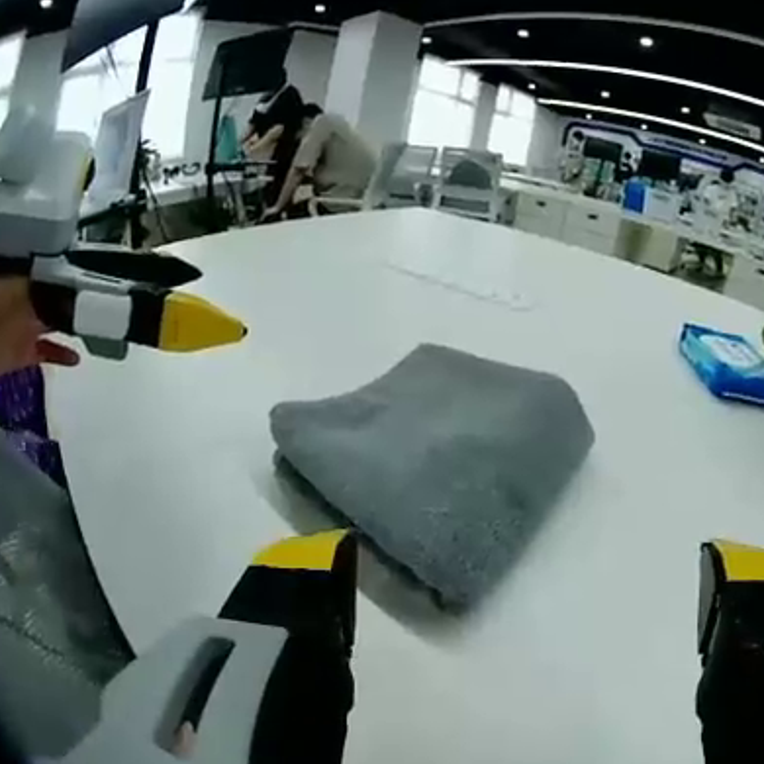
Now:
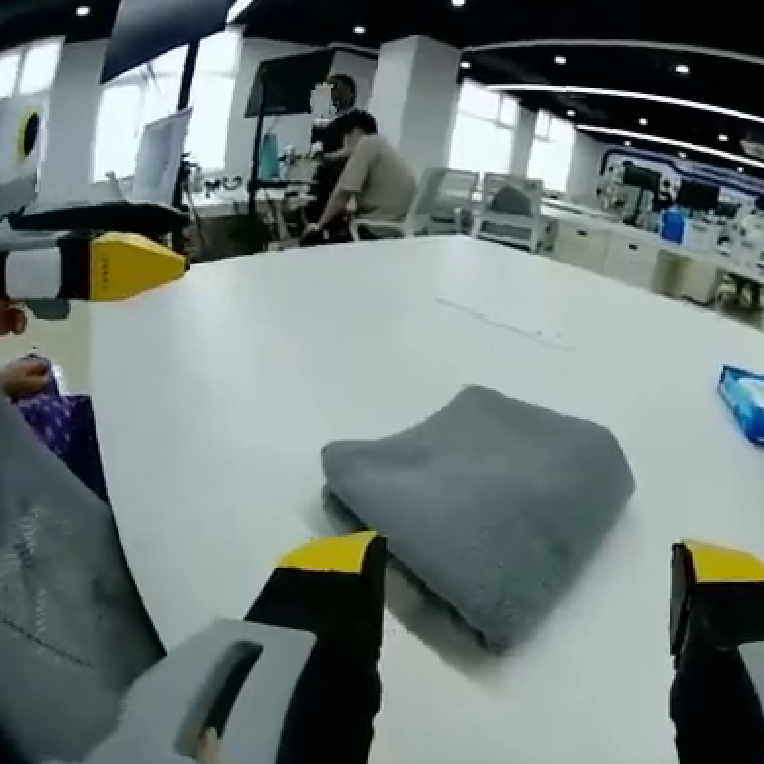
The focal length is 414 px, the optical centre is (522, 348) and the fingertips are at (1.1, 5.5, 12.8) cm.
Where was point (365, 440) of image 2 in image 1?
[315, 401]
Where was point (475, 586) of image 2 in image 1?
[430, 544]
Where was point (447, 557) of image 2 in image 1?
[400, 515]
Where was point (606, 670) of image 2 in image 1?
[571, 627]
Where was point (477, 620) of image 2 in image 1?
[432, 578]
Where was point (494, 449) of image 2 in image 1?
[448, 405]
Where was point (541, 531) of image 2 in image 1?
[498, 485]
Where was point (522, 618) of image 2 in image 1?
[479, 574]
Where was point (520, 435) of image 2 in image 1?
[474, 390]
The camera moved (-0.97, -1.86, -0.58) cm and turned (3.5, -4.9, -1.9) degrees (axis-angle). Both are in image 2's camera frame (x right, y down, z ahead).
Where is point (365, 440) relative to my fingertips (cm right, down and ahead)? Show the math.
In image 1: (315, 401)
Lens distortion: too large to triangulate
Depth ≈ 27.7 cm
Right of the camera ≈ -11.3 cm
Down from the camera ≈ 6.7 cm
From the fingertips = (right, down, depth) − fingertips = (-11.3, 6.7, 27.7) − (1.1, 5.5, 12.8) = (-12.4, 1.2, 14.9) cm
Between the fingers? no
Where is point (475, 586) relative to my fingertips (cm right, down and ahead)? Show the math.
In image 1: (430, 544)
Lens distortion: too large to triangulate
Depth ≈ 19.3 cm
Right of the camera ≈ -2.5 cm
Down from the camera ≈ 12.7 cm
From the fingertips = (right, down, depth) − fingertips = (-2.5, 12.7, 19.3) − (1.1, 5.5, 12.8) = (-3.6, 7.2, 6.5) cm
Between the fingers? no
